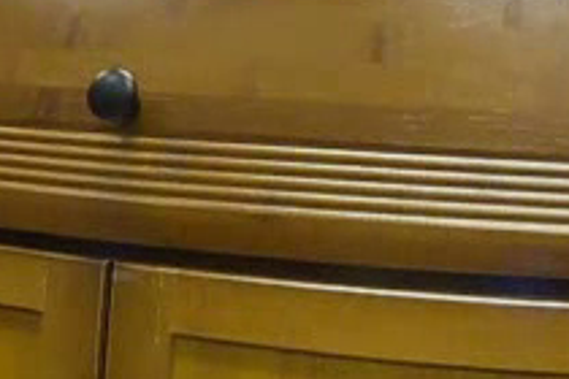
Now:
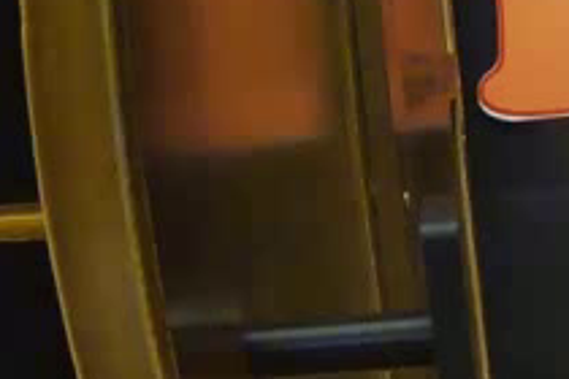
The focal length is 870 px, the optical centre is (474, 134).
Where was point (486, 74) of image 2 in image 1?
out of view
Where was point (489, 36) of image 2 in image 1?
out of view
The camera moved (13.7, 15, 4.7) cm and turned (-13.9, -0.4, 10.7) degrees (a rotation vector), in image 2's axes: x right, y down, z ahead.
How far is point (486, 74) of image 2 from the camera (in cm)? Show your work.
Same point in image 1: out of view, so can't triangulate
Depth by eye ~ 68.9 cm
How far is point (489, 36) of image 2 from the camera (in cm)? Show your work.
Same point in image 1: out of view, so can't triangulate
Depth by eye ~ 68.9 cm
